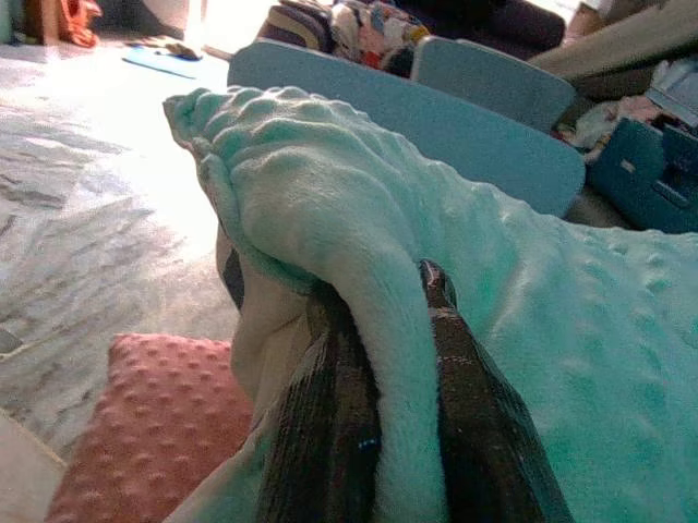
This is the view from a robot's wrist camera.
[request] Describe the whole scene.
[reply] A gripper with dark fingers is in front of a soft, mint-green bumpy fabric, with a pink dotted fabric item at the lower left. Behind them are blue panels and a clutter of cloth items and other belongings. Bright light falls across a pale, marble-look floor on the left.
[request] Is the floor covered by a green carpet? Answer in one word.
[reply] No
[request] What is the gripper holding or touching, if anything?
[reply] The gripper is holding a fold of soft, mint-green fabric between its dark fingers.
[request] distance camera the point at (96, 216)
I need it in cm. Answer in JSON.
[reply] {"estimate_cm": 116.4}
